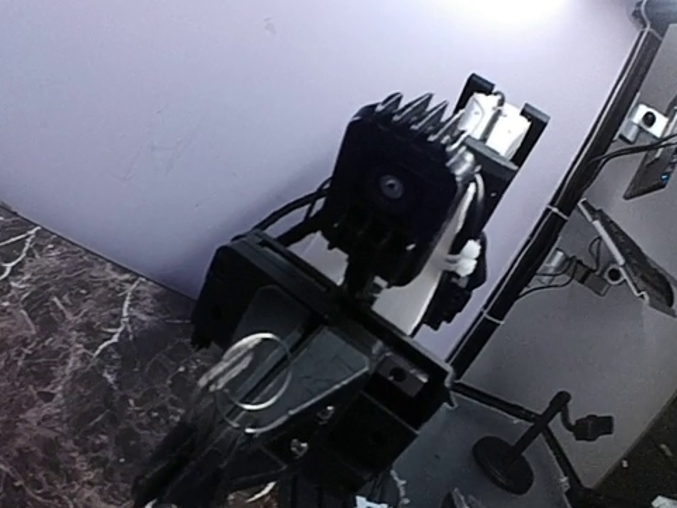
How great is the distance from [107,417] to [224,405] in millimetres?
343

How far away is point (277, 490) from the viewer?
42.7 centimetres

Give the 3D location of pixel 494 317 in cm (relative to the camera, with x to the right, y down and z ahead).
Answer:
(25.9, 10.3, 76.8)

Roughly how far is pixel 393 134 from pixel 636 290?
2.081 feet

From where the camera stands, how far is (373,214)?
13.6 cm

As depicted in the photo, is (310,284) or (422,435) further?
(422,435)

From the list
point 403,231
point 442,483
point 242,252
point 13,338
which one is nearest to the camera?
point 403,231

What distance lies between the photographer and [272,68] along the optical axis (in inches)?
24.91

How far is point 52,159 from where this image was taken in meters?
0.652

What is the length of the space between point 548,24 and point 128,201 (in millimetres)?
689

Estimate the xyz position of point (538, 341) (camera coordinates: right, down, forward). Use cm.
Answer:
(39.6, 16.9, 89.0)

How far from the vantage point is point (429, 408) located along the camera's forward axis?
0.553ft

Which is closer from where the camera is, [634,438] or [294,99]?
[294,99]

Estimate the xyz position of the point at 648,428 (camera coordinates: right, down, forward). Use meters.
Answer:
(0.938, 0.509, 1.182)

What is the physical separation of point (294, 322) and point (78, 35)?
669 millimetres

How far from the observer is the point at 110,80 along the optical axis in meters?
0.621

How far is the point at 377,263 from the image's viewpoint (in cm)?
14.5

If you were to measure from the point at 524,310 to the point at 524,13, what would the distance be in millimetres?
517

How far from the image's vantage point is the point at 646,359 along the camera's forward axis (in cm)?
108.3

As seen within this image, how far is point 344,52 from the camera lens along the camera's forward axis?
631 millimetres

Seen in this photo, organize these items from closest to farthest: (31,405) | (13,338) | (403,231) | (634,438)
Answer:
(403,231) < (31,405) < (13,338) < (634,438)

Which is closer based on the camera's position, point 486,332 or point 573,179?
point 573,179

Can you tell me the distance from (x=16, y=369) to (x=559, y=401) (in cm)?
66.7
